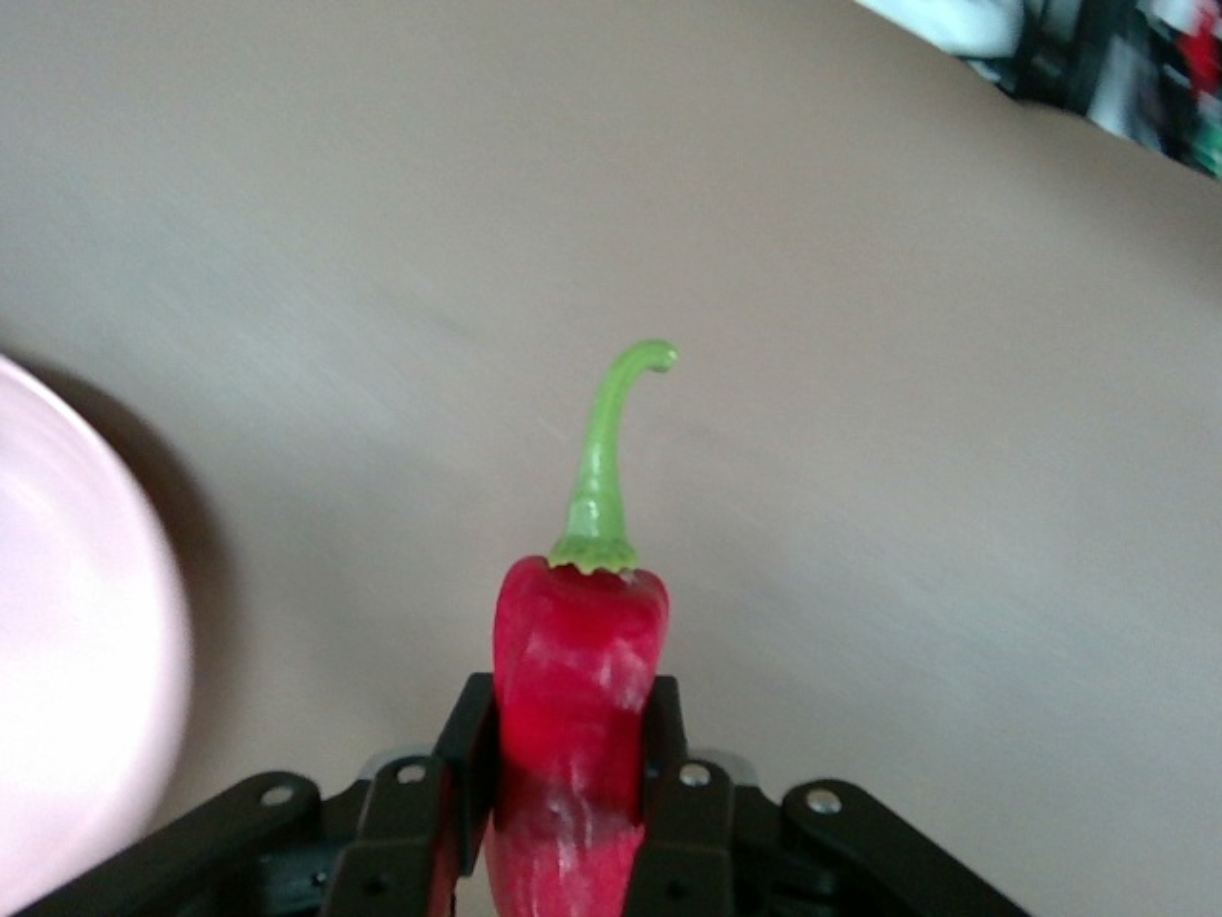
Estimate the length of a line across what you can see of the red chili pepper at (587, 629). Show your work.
True size: about 3.4 cm
Endpoints: (493, 627), (665, 631)
Size in pixels = sqrt((665 - 493)^2 + (631 - 627)^2) = 172 px
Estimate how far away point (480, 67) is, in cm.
25.9
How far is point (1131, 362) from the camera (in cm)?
28.5
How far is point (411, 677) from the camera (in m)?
0.258
